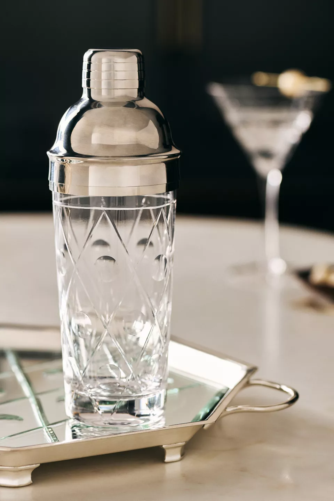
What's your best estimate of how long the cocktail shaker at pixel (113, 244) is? 22.9 cm
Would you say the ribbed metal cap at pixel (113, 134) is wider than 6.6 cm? Yes
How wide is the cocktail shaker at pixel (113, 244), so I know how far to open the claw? 7.0 cm
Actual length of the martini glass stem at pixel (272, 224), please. 11.4 cm
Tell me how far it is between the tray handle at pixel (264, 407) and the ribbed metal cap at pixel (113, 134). 19.5 cm
